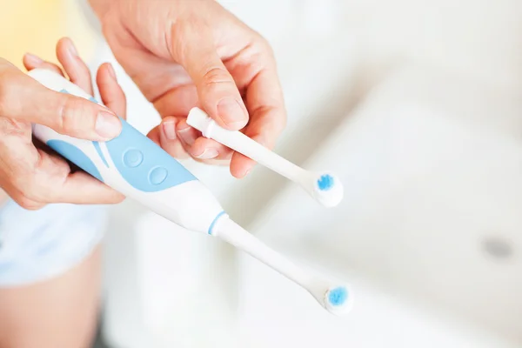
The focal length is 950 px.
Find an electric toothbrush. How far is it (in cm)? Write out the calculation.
Pixel: (171, 191)
Endpoints: (30, 74), (349, 309)
Span in the image = √((349 − 30)² + (309 − 74)²) = 396 px
Real span ≈ 21.5 cm
Distance = focal length × real span / span in the image = 950 × 21.5 / 396 = 51.6 cm
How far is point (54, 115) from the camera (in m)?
0.50
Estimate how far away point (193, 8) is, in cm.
61.8
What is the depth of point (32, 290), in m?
0.72
